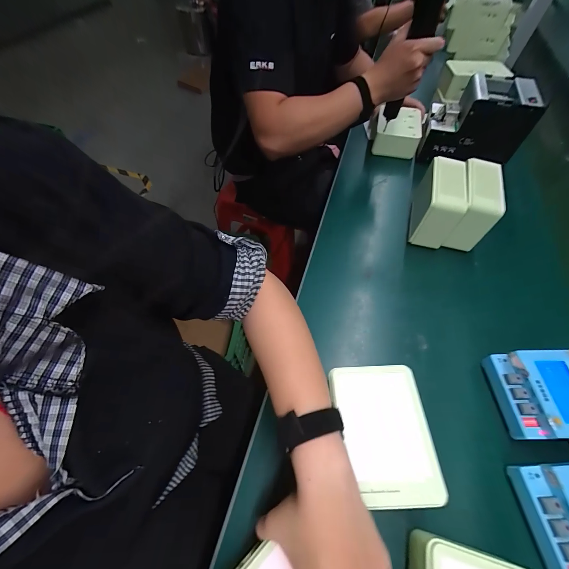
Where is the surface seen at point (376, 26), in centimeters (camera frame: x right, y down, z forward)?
(42.4, -118.8, 122.5)

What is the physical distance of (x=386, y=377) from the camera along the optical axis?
0.332 metres

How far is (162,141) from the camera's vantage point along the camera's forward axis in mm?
987

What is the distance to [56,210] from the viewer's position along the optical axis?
0.502 ft

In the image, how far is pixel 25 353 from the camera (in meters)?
0.132

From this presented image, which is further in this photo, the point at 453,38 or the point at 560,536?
the point at 453,38

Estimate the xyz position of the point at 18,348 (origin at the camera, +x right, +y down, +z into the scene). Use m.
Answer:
(-0.129, 0.031, 0.129)

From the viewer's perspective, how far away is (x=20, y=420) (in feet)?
0.442

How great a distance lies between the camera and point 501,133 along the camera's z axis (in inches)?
22.41

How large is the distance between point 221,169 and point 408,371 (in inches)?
33.00

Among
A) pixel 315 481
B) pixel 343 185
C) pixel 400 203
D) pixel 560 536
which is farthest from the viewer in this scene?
pixel 343 185

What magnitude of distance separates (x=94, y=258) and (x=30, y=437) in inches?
4.05

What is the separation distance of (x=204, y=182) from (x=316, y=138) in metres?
0.620

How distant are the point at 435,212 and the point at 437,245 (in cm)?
7.7

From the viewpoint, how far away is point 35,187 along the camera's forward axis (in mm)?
145

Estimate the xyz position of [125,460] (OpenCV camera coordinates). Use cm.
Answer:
(-11.1, 12.3, 18.6)

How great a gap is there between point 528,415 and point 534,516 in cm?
10.2

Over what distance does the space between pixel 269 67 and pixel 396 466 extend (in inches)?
25.65

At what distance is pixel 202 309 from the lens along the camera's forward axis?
26.6 cm

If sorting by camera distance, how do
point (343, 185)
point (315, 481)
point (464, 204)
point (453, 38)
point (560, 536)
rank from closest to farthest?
1. point (315, 481)
2. point (560, 536)
3. point (464, 204)
4. point (343, 185)
5. point (453, 38)

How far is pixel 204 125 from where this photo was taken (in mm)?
792

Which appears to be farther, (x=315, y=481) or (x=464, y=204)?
(x=464, y=204)

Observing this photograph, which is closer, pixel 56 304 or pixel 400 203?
pixel 56 304
